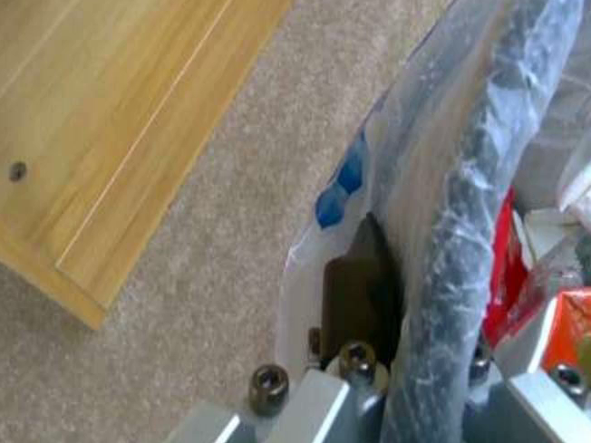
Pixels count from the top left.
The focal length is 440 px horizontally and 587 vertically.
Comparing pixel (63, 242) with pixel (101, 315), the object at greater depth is pixel (101, 315).
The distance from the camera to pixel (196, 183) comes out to 464 mm.
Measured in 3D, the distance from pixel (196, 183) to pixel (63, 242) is 141 mm.
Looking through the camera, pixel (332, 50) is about 516 mm away.
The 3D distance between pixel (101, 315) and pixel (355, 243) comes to 348 mm.
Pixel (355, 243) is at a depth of 128 mm.
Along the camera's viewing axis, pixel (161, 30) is 415 mm out.
